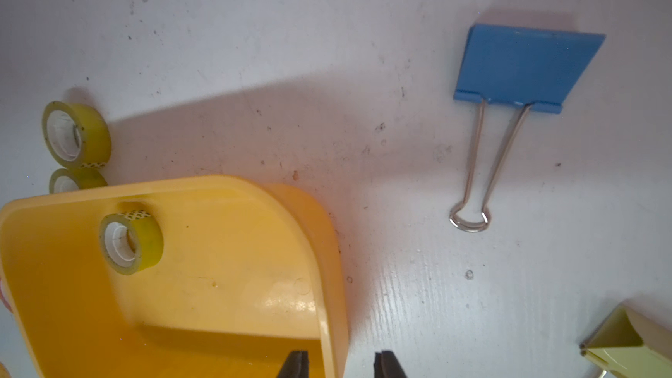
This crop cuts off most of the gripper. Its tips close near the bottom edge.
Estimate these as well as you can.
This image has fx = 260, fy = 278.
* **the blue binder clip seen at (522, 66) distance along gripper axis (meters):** 0.077
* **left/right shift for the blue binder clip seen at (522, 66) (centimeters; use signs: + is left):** -8.1
